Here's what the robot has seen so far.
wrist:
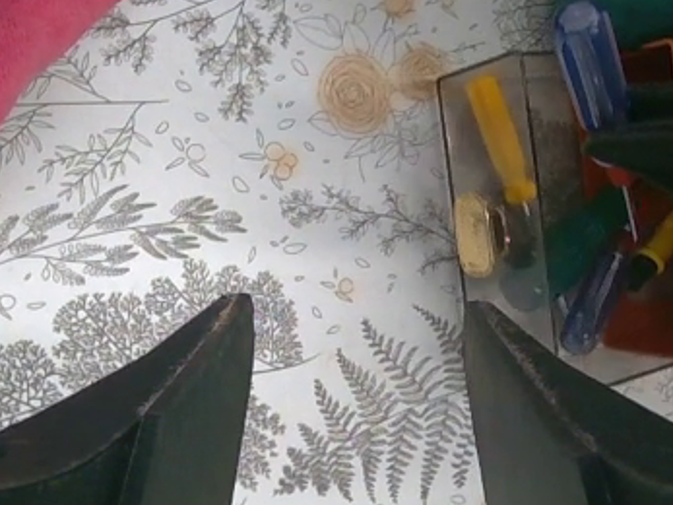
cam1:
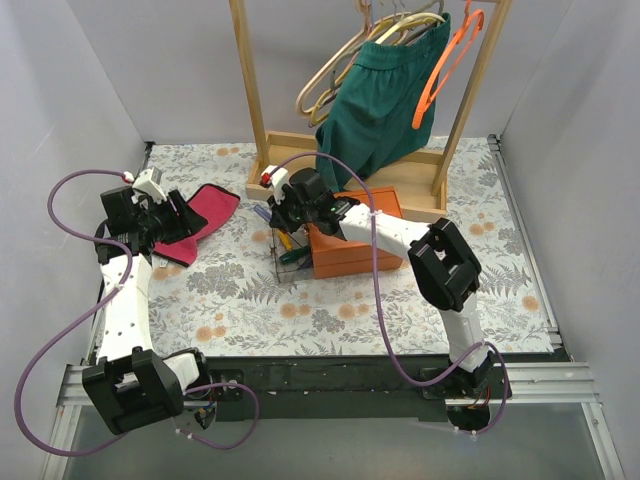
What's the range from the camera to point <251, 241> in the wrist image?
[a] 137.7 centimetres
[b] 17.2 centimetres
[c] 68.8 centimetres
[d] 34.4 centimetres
d
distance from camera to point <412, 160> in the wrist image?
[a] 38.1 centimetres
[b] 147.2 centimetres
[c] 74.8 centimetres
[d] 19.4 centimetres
a
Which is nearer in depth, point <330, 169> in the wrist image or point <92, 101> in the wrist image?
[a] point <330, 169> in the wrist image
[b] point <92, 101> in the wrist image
b
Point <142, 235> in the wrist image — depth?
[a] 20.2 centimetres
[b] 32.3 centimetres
b
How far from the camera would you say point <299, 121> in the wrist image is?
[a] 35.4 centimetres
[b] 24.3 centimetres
a
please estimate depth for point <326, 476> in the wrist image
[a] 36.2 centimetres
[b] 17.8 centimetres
a
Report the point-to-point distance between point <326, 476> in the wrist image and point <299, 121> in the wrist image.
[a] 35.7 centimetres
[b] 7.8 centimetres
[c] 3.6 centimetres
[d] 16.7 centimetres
d
